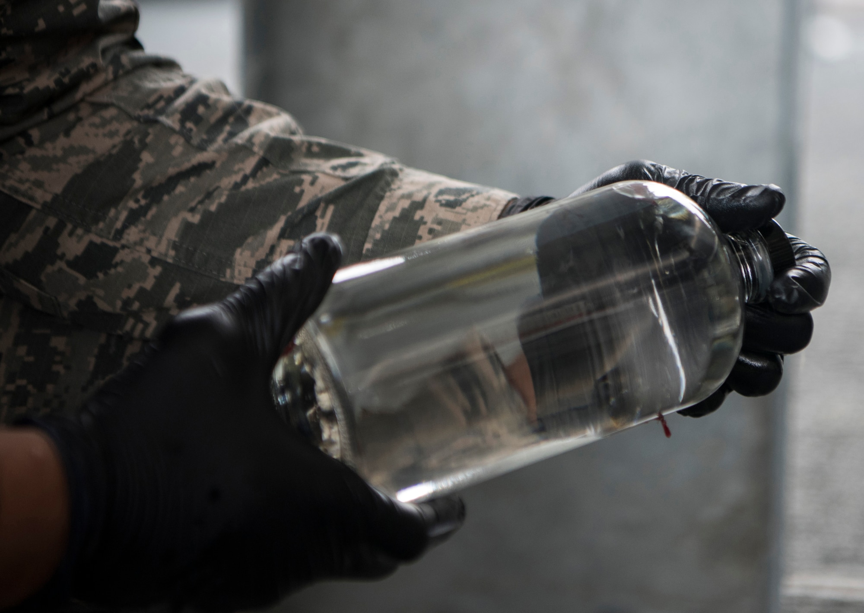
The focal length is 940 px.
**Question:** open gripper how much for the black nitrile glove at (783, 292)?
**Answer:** Around 3.8 inches across.

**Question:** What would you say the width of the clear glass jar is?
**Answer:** My estimate is 4.1 inches.

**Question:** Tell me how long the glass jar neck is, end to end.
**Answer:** Best guess, 1.3 inches.

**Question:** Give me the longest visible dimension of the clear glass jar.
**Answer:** Around 8.9 inches long.

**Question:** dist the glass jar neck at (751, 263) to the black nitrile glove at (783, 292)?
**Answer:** Roughly 0.7 inches.

